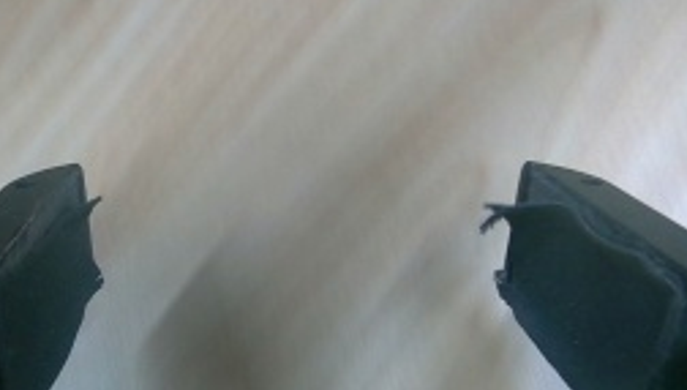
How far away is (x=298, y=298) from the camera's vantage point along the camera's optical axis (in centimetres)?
11.6

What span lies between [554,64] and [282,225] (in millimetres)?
71

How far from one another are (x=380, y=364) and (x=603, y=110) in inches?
2.86

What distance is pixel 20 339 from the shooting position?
7.3 centimetres

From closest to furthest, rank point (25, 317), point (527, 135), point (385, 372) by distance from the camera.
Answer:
point (25, 317) → point (385, 372) → point (527, 135)

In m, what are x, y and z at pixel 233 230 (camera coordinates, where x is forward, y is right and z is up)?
(0.122, -0.023, -0.007)

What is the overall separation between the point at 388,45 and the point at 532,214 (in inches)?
2.41

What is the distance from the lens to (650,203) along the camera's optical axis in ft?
0.415

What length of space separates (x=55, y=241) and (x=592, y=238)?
3.05 inches

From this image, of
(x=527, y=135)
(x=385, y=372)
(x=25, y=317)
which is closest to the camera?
(x=25, y=317)

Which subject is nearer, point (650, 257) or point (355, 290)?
point (650, 257)

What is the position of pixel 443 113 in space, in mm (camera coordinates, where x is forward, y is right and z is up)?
(134, 21, 18)

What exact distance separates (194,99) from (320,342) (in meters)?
0.062

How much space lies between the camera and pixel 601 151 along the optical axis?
0.429 ft

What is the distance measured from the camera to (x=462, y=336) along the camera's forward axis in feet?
0.376

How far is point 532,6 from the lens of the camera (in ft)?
0.477

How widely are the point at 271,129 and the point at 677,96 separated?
8.7cm

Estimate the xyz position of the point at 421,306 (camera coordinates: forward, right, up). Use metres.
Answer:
(0.117, 0.015, -0.022)

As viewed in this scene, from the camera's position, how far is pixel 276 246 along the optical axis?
0.121m

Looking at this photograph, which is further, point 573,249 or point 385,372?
point 385,372

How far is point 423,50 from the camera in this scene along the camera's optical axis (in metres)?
0.140

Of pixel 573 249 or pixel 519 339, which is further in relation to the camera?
pixel 519 339

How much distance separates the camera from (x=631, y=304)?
0.079m
